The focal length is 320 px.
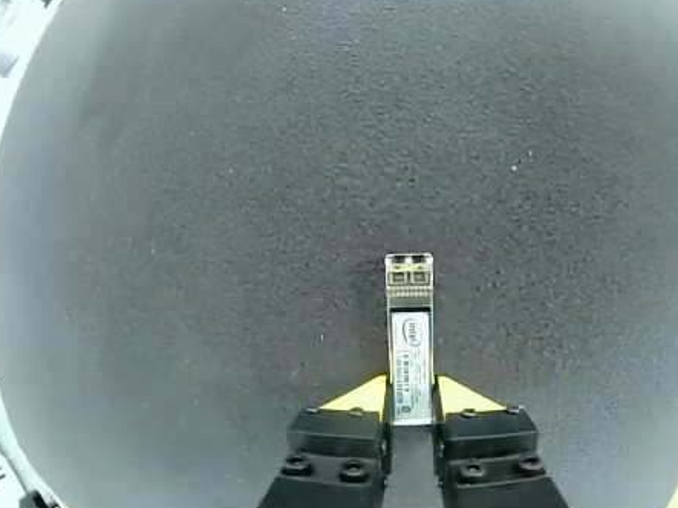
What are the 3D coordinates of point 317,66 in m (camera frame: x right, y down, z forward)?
(-0.011, -0.068, 0.105)

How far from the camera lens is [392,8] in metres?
0.100

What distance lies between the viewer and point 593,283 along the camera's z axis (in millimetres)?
82

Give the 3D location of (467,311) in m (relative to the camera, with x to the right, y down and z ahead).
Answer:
(0.039, 0.018, 0.091)

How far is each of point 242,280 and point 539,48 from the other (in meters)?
0.140

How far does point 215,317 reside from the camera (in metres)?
0.109

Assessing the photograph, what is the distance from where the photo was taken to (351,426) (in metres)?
0.074

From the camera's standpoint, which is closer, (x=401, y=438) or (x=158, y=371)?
(x=401, y=438)

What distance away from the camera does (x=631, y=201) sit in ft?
0.260

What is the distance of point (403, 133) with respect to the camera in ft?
0.319

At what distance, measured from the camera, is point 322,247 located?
0.101m

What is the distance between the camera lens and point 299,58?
0.349 feet

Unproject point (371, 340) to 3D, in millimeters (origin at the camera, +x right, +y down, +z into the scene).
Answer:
(9, 27, 97)

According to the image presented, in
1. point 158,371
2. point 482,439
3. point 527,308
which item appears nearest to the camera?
point 482,439

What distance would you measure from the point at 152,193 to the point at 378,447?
0.123 m

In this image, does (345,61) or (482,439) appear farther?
(345,61)

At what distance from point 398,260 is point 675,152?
0.130 metres

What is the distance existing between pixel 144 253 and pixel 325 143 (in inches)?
3.39

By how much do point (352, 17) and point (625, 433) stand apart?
0.202m

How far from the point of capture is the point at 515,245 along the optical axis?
89 mm

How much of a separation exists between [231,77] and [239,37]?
2.2cm

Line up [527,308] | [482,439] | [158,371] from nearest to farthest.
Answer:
1. [482,439]
2. [527,308]
3. [158,371]
